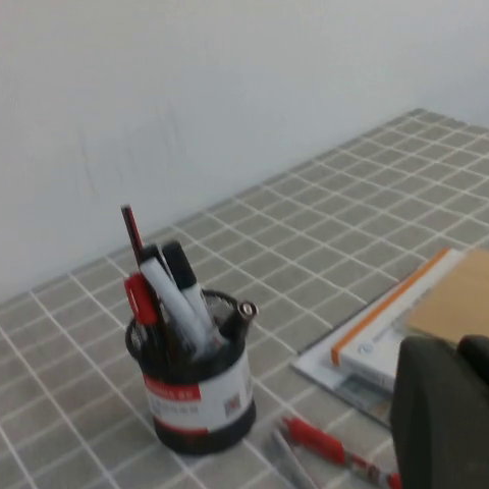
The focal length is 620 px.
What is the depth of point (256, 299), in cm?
62.8
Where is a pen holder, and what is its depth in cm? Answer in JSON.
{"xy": [204, 412], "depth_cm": 44.6}
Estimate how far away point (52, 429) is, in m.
0.517
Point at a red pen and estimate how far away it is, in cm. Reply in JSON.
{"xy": [319, 442], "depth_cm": 45.5}
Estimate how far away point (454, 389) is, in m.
0.090
